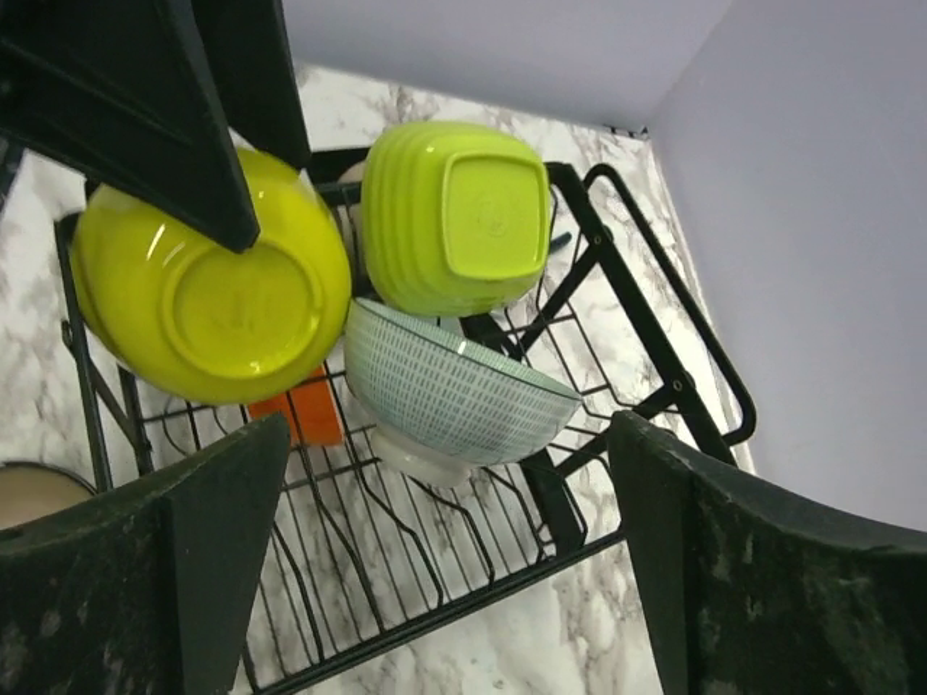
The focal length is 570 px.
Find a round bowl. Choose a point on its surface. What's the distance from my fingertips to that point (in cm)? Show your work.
Where the fingertips would meet: pixel (445, 426), depth ≈ 14.9 cm
Round bowl: pixel (455, 406), depth ≈ 20.8 cm
Forward = object depth - fingertip depth = 20.8 - 14.9 = 5.9 cm
Right of the fingertips ≈ 0.1 cm
Down from the fingertips ≈ 0.0 cm
Distance = √(forward² + right² + down²) = √(5.9² + 0.1² + 0.0²) = 5.9 cm
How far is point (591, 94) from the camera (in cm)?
79.1
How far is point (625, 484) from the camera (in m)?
0.135
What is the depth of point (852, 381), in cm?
51.2
